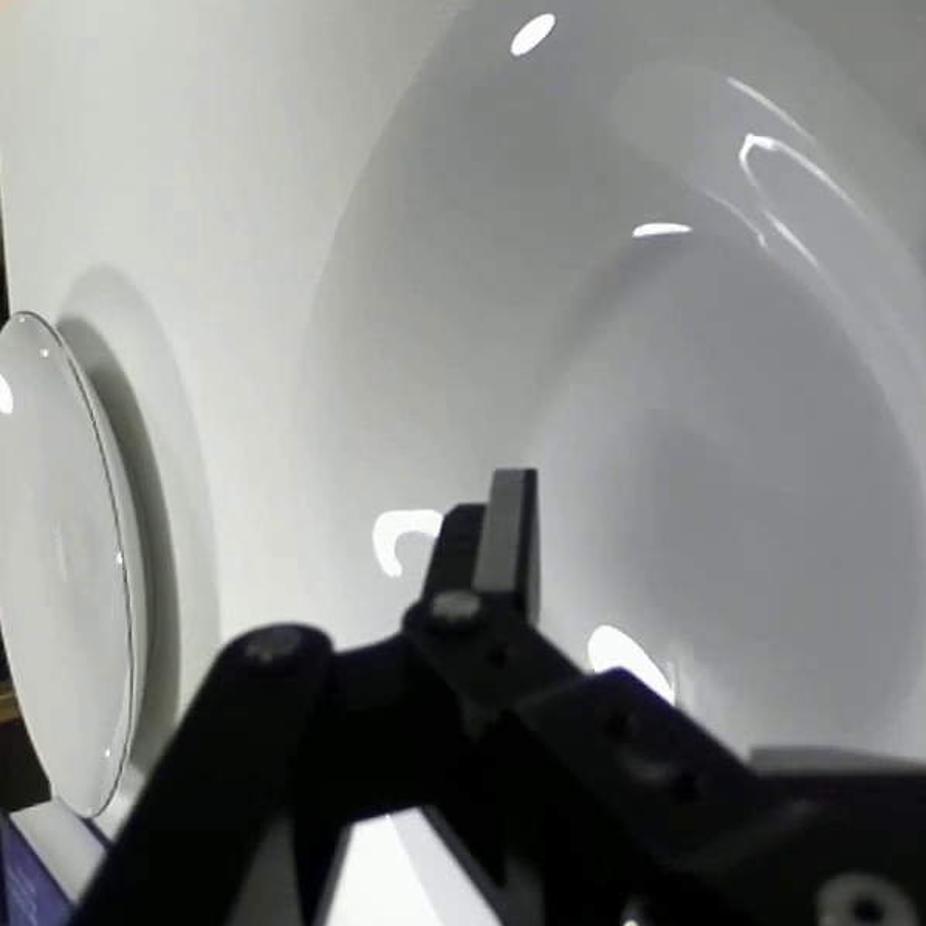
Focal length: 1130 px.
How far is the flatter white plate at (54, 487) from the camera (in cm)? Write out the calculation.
Physical size: about 23.0 cm
Edge pixels: (37, 315), (95, 814)
Apparent size = sqrt((95 - 37)^2 + (814 - 315)^2) = 502 px
Depth = focal length * physical size / apparent size = 1130 * 23.0 / 502 = 51.8 cm
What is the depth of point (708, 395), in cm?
22.7
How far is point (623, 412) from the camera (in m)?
0.246
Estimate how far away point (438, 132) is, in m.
0.270
